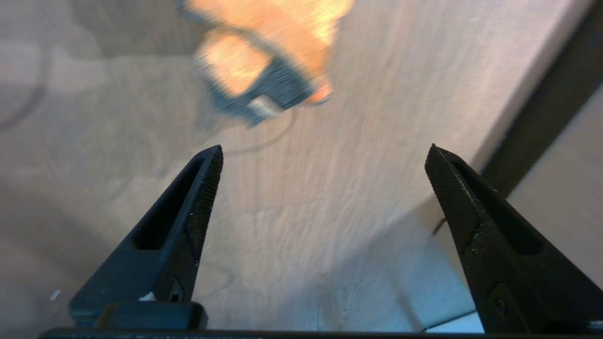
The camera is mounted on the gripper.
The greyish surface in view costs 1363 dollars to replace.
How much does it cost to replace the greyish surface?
It costs 1363 dollars to replace.
Compare the spot at pixel (381, 278) with the spot at pixel (447, 100): which one is closer to the camera? Answer in JSON.
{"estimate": "spot at pixel (447, 100)"}
Depth to the point near (264, 56), please. [cm] Answer in JSON.
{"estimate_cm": 20.7}
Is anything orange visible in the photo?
Yes, there is a partly orange item near the top.
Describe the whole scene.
A blurry view looks past two dark gripper fingers at a greyish surface. A soft-looking or crumpled orange and blue-grey item lies near the top, and a dark strip runs diagonally beside a pale area on the right.
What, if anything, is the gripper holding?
The gripper is not holding anything; its fingers are apart with nothing between them.
